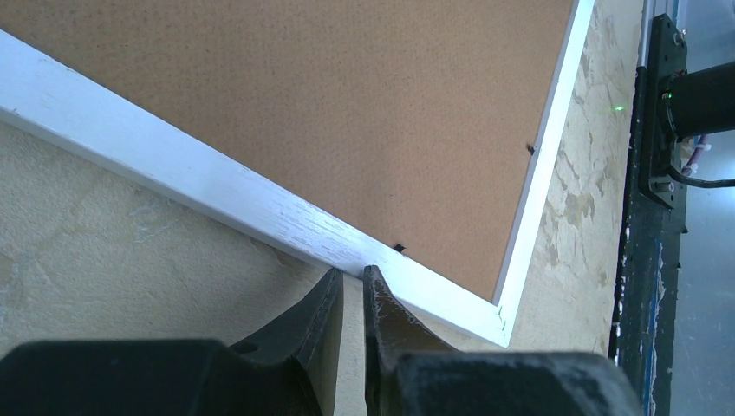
Counting only the direction the gripper points, the brown backing board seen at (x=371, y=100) is ahead of the jaw tips by 8 centimeters.
The side-to-side move that centers the gripper on the white bar seen at (x=57, y=106) is 9 centimeters left.
From the viewpoint of this photo, the white bar seen at (x=57, y=106) is 11 centimeters away.
